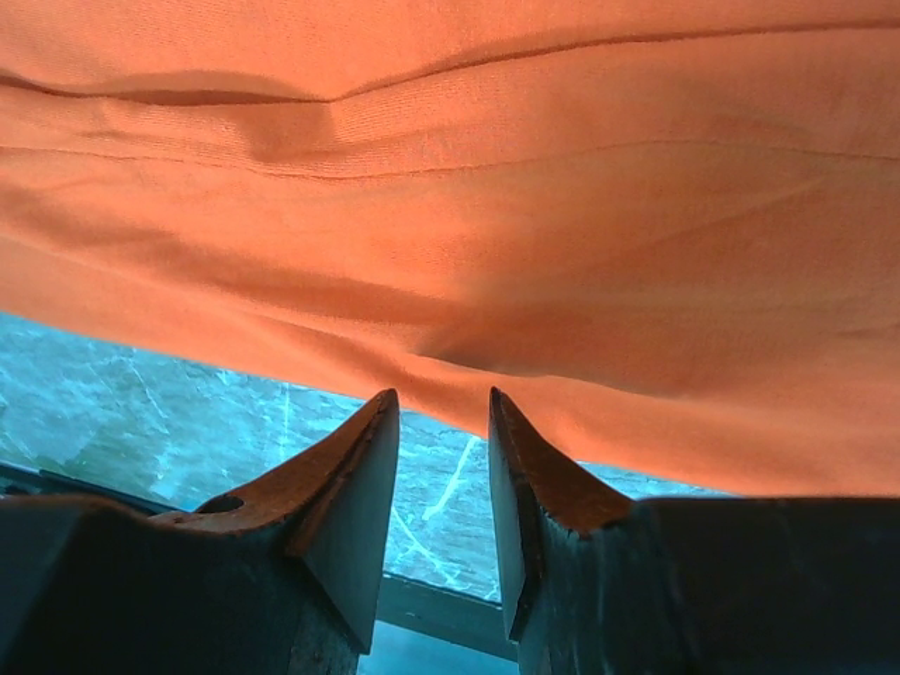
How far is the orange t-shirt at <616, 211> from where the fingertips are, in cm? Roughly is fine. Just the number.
7
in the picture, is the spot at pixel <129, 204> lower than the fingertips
no
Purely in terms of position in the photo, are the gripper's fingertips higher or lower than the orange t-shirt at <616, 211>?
lower
